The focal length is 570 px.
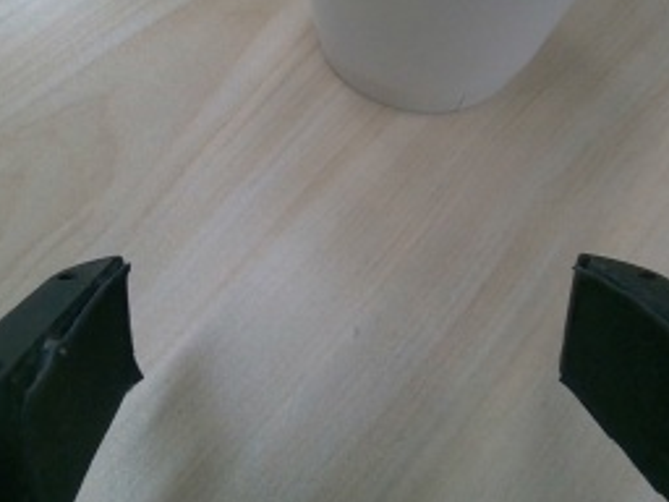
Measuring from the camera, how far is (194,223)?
0.462 ft

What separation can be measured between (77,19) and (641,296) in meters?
0.16

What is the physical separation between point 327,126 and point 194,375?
0.07 metres

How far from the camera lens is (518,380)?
132mm

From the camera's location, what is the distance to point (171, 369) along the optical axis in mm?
127

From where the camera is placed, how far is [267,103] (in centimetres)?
15.5

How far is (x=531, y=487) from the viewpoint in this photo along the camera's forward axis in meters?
0.12

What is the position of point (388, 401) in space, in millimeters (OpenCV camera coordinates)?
(12, 34, 128)

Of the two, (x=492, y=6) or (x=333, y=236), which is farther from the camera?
(x=333, y=236)

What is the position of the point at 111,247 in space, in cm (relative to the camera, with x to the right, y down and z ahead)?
(-5.6, -0.1, 13.7)

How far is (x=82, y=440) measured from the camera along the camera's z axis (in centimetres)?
7.5

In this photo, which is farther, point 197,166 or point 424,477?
point 197,166

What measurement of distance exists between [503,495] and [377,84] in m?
0.10

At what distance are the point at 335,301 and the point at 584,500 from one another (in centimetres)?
6.8

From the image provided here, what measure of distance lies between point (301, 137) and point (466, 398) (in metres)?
0.08

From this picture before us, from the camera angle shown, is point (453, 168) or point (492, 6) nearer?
point (492, 6)

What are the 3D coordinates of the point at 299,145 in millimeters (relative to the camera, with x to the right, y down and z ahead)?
(-10, -28, 151)

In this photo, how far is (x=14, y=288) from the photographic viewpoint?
0.13 meters

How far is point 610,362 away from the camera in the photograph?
89 millimetres

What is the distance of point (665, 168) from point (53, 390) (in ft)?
0.50

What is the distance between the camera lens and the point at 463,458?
12.5cm
